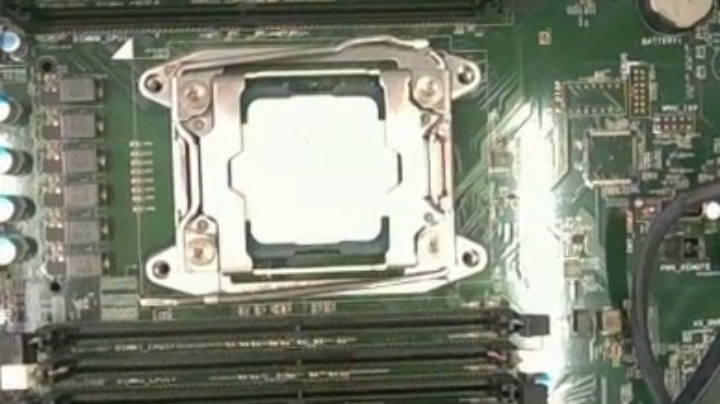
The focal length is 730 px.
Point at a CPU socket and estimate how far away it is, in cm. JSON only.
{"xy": [310, 149], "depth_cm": 21.6}
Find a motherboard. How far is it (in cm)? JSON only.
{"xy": [240, 173], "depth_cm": 21.6}
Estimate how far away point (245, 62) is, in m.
0.218
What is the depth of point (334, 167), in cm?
21.6
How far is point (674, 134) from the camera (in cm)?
22.7
